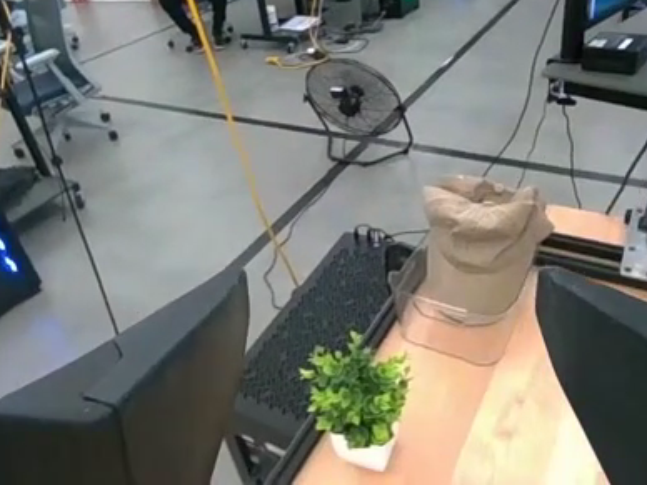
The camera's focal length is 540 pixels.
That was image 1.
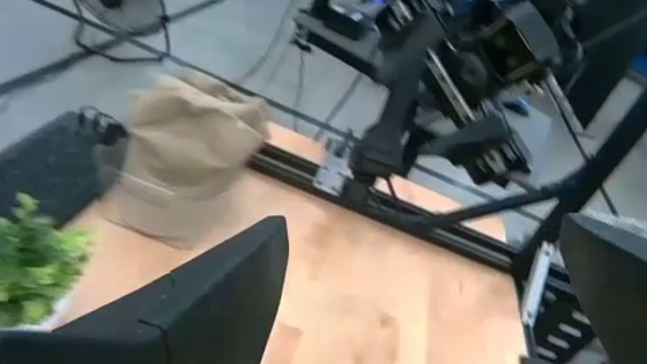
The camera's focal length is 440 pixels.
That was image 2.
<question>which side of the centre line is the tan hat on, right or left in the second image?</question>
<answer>Left</answer>
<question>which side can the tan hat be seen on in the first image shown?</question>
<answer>Right</answer>
